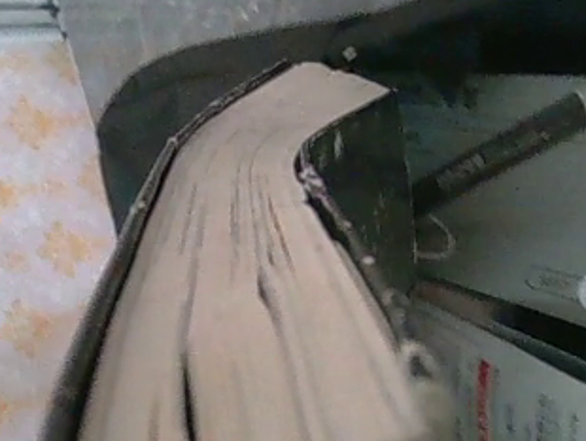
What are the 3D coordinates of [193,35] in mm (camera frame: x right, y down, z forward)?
(-73, -133, 548)

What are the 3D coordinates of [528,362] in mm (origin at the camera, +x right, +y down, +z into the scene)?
(83, 51, 262)

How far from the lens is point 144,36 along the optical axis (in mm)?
610

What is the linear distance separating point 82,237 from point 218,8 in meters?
0.35

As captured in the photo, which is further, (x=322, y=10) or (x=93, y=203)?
(x=93, y=203)

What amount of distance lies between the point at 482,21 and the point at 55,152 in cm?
62.3

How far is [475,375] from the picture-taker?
0.29 metres

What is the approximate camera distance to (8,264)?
2.399ft

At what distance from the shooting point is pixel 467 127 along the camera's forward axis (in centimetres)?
27.4

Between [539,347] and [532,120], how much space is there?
7.8 cm

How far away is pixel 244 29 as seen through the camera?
495mm

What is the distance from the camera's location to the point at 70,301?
2.474ft

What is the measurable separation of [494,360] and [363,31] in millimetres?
134

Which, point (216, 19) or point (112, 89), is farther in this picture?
point (112, 89)

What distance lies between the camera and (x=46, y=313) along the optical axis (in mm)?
736

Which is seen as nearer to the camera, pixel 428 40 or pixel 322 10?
pixel 428 40

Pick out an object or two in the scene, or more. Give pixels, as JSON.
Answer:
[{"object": "thick book", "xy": [244, 424]}, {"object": "grey box", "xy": [566, 203]}]

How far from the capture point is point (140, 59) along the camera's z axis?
2.044 feet
